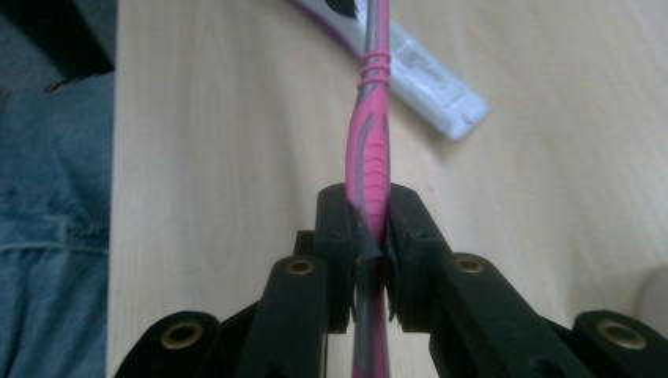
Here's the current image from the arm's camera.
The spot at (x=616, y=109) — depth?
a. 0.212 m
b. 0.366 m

a

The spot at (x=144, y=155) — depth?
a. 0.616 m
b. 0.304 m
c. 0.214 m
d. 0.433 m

c

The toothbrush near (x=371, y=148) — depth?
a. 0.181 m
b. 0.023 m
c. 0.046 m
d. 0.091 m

d

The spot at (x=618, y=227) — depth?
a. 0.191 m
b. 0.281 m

a

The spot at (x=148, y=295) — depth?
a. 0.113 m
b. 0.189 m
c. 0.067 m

b

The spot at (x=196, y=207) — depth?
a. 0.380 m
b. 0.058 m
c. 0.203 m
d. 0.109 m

c

